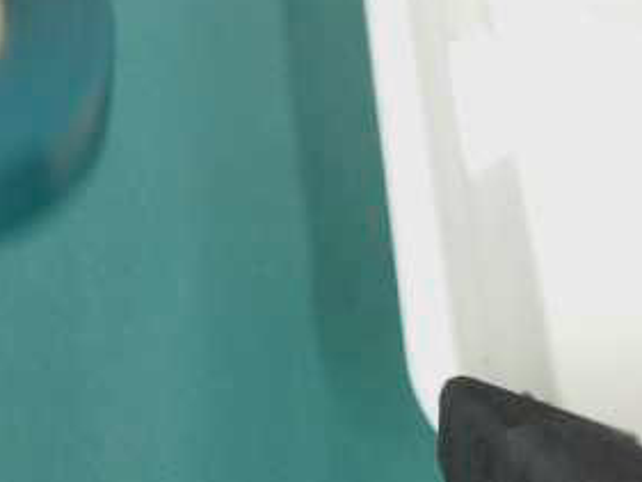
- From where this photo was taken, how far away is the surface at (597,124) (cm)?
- Looks like 36.9 centimetres.
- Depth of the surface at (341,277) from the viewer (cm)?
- It's roughly 34.0 centimetres from the lens.
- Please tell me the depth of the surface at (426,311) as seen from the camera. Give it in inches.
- Looks like 11.9 inches.
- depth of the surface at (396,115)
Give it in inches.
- The surface at (396,115) sits about 12.9 inches away.
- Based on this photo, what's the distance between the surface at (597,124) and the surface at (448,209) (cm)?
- I'd say 5.7 centimetres.
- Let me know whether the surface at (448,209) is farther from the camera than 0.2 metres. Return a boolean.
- True
